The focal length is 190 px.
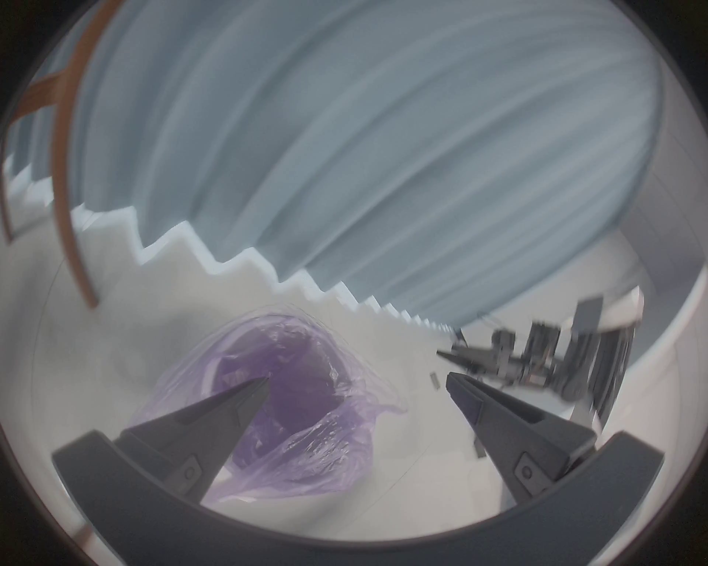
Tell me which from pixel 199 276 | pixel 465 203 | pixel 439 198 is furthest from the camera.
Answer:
pixel 465 203

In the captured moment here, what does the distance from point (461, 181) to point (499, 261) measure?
697mm

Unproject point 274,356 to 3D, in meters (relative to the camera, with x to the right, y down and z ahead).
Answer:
(-0.118, 0.110, 0.262)

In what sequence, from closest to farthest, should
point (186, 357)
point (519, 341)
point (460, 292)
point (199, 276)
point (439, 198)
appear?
point (186, 357) < point (199, 276) < point (439, 198) < point (460, 292) < point (519, 341)

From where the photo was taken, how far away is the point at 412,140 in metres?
0.319

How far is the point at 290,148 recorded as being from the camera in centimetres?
26.6

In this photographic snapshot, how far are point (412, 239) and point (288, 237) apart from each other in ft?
1.369

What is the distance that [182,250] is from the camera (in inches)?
14.76

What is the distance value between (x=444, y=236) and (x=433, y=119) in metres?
0.401

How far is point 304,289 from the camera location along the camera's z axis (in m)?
0.663

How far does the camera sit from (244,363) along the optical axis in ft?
0.656

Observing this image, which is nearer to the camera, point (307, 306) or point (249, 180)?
point (249, 180)

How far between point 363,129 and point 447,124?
0.571ft

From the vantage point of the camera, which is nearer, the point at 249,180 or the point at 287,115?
the point at 287,115

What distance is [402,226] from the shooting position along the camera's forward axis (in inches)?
20.18

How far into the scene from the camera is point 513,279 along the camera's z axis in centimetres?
122.1

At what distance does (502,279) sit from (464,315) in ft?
2.427

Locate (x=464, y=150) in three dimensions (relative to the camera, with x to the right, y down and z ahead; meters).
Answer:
(0.284, -0.339, 0.383)

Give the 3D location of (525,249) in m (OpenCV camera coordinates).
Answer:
(0.962, -0.191, 0.833)

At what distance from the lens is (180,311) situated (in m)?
0.318

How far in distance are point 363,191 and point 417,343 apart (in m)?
1.069

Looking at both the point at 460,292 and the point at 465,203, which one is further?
the point at 460,292

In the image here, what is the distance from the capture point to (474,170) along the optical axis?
397 mm
